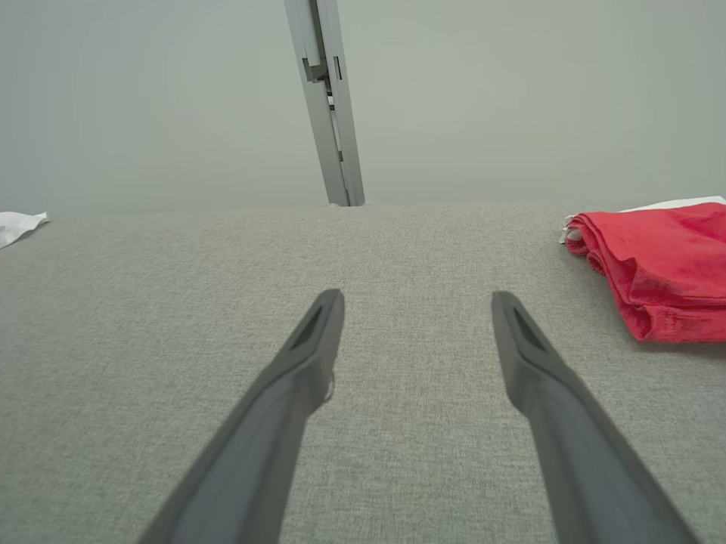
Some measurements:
If I'm looking through this camera, how far away is the point at (210, 287)? 321 millimetres
Using depth, how far is the point at (689, 244) from the point at (545, 248)? 104 millimetres
I need to know which is nearer the camera, the point at (545, 248) or the point at (575, 180). the point at (545, 248)
Tell me how far into the scene the point at (72, 163) sits, measured from the camera. 823 millimetres
Please determine whether the point at (689, 244) is closer to the camera than the point at (283, 457). (Y/N) N
